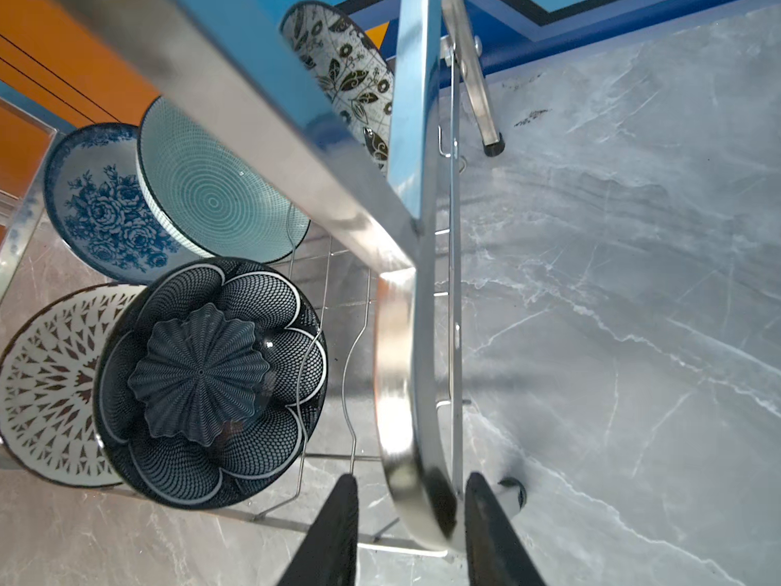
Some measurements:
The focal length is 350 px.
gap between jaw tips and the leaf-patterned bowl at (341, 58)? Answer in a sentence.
Distance from the claw tips to the leaf-patterned bowl at (341, 58) is estimated at 0.220 m.
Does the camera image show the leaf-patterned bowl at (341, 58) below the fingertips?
No.
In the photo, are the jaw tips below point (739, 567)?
No.
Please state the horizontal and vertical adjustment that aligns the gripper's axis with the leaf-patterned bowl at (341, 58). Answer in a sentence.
The alignment correction needed for the leaf-patterned bowl at (341, 58) in the tool frame is 0.045 m left and 0.113 m up.
